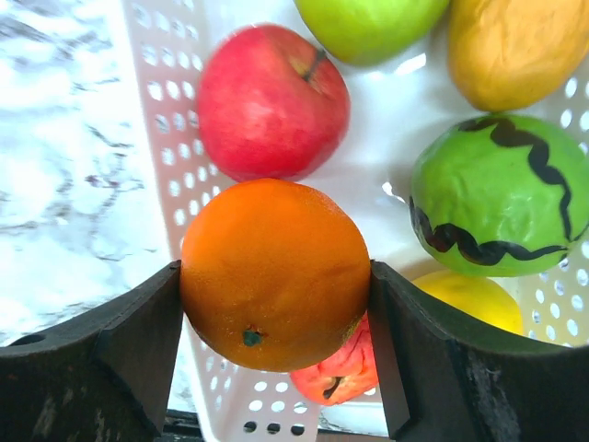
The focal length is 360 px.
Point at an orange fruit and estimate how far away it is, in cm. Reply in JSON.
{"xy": [274, 273], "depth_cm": 11.3}
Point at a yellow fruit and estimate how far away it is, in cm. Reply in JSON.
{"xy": [479, 296], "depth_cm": 19.6}
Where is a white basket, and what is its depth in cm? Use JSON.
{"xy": [164, 39], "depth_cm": 16.6}
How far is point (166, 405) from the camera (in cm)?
11.1
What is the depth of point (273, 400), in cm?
23.7
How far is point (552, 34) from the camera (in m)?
0.141
